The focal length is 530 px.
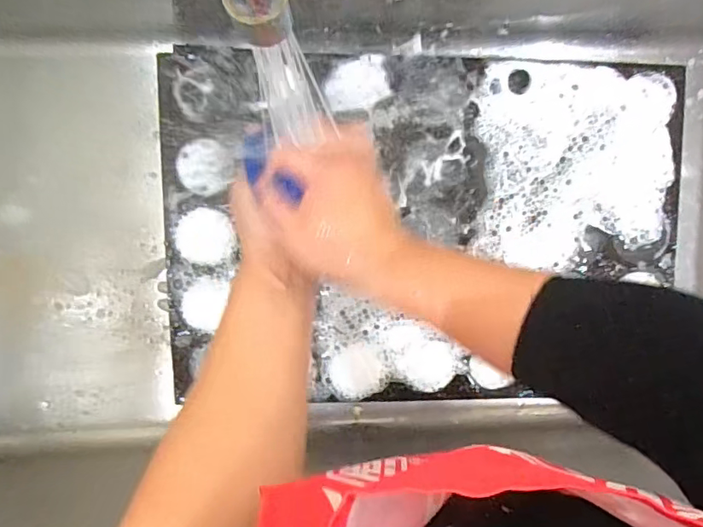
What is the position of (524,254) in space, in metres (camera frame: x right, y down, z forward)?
(0.201, -0.010, 0.611)

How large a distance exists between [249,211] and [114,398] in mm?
441

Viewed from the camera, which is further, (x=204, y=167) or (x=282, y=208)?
(x=204, y=167)

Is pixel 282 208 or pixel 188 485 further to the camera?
pixel 282 208

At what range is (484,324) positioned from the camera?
308 millimetres

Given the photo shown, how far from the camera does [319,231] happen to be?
347mm

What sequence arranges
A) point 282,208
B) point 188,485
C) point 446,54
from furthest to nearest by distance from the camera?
point 446,54, point 282,208, point 188,485

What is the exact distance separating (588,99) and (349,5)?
0.938ft

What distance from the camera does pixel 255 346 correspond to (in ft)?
1.109

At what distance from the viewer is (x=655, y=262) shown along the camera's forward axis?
61.8 cm

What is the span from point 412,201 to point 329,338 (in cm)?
18.4

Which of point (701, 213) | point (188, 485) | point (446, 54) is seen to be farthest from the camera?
point (701, 213)

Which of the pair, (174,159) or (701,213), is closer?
(174,159)

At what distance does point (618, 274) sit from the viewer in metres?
0.617

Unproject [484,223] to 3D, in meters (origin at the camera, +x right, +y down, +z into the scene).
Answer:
(0.154, -0.046, 0.611)

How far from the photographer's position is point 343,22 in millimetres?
585

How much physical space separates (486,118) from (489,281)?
0.336 meters

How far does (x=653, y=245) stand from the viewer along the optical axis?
61.6cm

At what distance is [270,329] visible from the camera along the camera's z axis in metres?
0.347

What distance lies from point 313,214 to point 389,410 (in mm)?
429

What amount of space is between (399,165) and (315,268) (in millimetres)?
280

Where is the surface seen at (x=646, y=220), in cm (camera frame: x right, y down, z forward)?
(34.6, -5.1, 61.1)

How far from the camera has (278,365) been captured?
13.52 inches
